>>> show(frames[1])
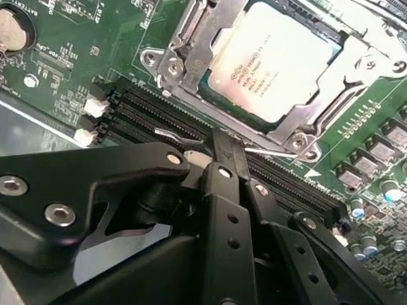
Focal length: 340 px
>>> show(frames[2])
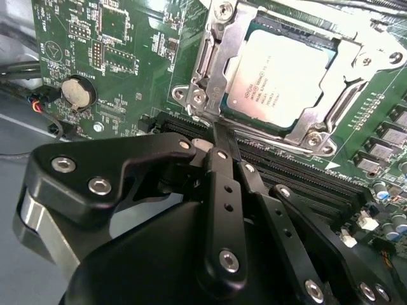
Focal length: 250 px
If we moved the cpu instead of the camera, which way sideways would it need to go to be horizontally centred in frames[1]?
left
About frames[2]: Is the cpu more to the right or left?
right
